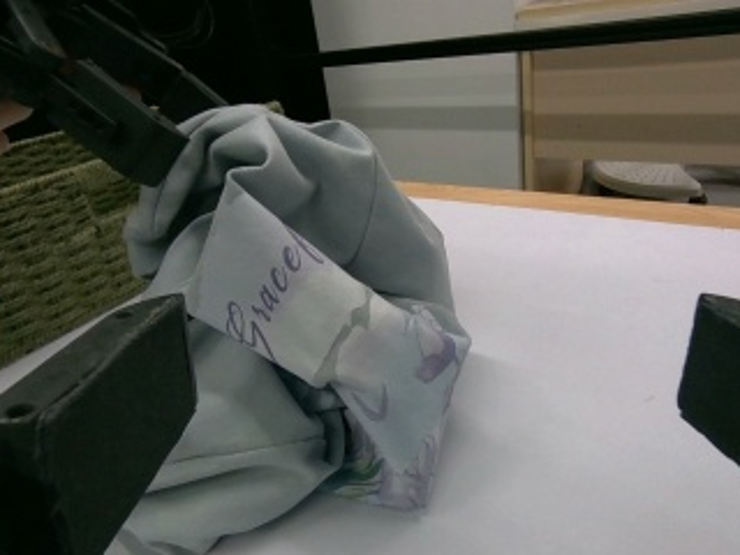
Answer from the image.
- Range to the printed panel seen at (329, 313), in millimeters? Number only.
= 185
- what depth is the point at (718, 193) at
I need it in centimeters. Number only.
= 183.4
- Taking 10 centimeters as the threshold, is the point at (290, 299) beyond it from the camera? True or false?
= True.
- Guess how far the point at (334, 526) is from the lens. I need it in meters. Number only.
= 0.222
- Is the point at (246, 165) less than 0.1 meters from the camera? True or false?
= False.
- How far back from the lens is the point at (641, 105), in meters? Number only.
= 1.349
